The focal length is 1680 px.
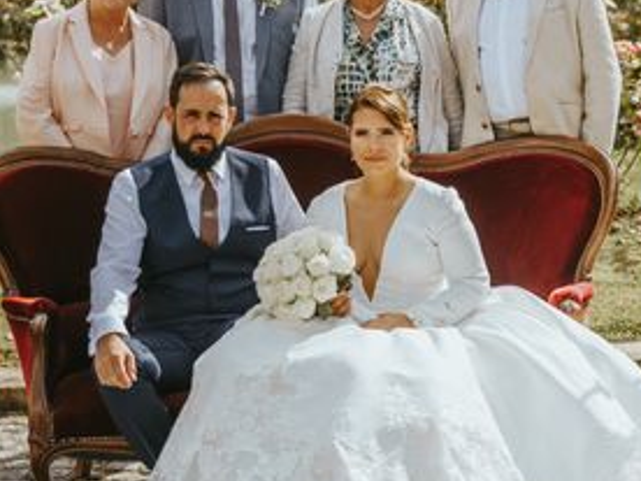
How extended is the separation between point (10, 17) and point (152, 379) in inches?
230

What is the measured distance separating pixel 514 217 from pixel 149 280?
1.39 metres

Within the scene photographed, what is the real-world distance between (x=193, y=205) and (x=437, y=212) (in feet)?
2.72

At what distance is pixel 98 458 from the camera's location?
5.33 metres

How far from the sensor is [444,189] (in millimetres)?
5368

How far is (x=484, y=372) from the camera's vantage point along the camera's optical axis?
16.0ft

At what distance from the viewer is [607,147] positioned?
21.3 ft

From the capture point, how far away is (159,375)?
5.34 metres

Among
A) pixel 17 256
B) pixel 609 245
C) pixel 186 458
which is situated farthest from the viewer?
pixel 609 245

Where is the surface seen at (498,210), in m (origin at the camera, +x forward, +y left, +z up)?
(6.18, -0.65, 0.11)

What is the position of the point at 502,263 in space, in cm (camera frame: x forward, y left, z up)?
(618, -67, -9)

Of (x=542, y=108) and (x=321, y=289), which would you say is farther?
(x=542, y=108)

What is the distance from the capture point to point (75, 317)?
5.79m

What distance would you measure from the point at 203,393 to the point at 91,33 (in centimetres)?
178

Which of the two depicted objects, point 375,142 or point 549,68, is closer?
point 375,142

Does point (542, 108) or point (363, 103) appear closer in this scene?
point (363, 103)

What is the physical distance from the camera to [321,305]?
202 inches

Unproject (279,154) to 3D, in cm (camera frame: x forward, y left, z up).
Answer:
(623, 15, 32)

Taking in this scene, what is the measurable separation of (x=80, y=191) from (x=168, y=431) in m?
1.20

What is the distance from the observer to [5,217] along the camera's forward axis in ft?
19.4

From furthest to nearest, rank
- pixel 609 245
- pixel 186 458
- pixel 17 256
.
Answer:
pixel 609 245 → pixel 17 256 → pixel 186 458

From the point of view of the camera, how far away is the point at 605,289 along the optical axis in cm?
868

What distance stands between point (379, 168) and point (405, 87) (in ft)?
3.44
